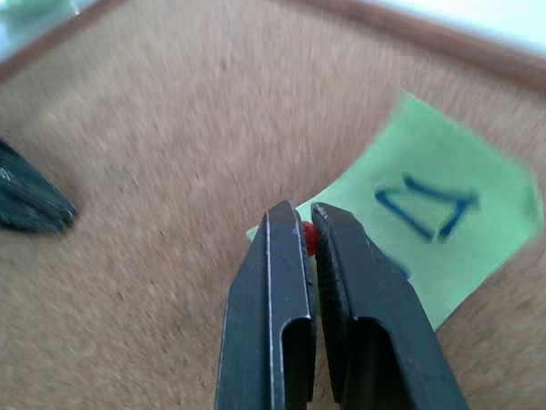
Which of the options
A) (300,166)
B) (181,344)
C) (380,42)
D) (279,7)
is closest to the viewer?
(181,344)

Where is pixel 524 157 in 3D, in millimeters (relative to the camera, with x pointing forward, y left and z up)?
(125, -89, 17)

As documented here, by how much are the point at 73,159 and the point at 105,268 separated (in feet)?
0.210

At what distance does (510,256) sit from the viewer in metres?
0.109

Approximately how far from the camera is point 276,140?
5.83 inches

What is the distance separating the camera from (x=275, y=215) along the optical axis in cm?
8.7

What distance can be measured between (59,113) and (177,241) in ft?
0.368

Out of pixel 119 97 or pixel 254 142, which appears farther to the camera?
pixel 119 97

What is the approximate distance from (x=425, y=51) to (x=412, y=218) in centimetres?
8.7

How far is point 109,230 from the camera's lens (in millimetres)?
138

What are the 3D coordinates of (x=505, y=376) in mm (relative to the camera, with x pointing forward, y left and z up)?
(93, -61, -45)

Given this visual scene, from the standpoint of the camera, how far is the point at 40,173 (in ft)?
0.491

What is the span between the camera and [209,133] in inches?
6.16

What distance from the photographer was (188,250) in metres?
0.128

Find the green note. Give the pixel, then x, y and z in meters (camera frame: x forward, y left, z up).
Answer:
(441, 228), at (0.117, -0.055, -0.008)

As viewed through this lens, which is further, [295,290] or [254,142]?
[254,142]

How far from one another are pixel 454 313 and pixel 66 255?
13.7 cm

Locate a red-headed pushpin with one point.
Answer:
(308, 239)

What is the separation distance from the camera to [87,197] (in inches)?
5.88
